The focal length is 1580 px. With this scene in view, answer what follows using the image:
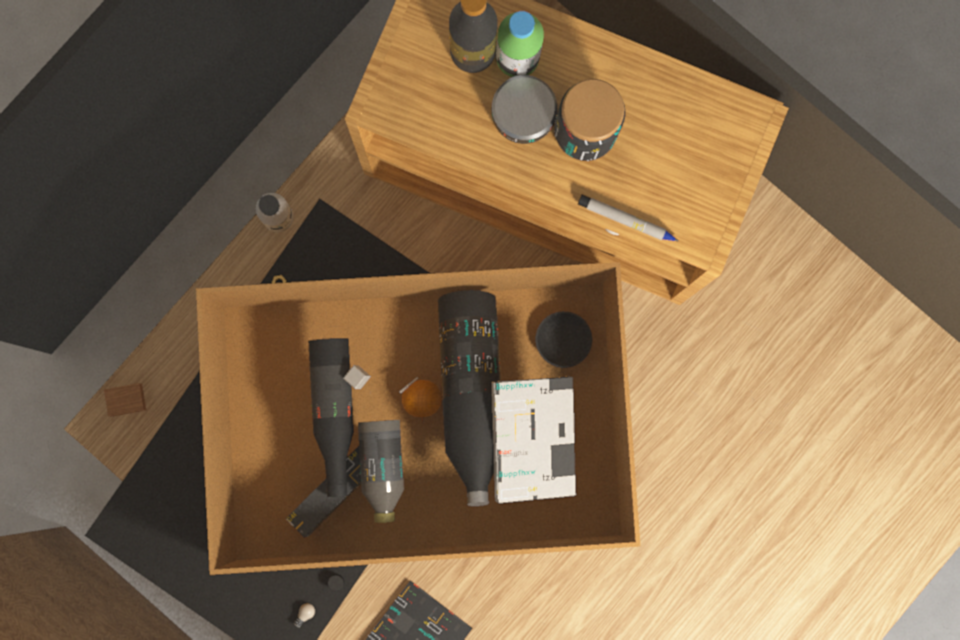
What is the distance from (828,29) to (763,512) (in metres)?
1.205

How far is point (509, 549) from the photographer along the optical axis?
7.296 feet

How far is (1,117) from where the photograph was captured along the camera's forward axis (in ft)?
6.956

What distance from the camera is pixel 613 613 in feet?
7.902

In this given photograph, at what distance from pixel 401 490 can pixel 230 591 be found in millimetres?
334

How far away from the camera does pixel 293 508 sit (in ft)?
7.924

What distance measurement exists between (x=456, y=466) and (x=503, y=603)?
0.261m

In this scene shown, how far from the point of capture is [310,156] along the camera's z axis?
2468 mm

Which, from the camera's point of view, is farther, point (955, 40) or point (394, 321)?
point (955, 40)

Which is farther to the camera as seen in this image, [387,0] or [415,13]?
[387,0]

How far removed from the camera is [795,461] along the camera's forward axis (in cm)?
243.2

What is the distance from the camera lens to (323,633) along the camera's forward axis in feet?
7.881

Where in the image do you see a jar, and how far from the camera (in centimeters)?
(589, 119), 194.2 centimeters

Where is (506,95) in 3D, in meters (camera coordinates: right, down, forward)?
(0.034, -0.290, 2.039)

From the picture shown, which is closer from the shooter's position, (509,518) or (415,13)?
(415,13)

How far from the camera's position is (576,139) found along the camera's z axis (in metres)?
1.958

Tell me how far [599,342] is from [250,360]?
540 mm

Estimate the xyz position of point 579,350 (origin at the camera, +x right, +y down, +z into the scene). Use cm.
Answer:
(15.3, 4.7, 243.3)
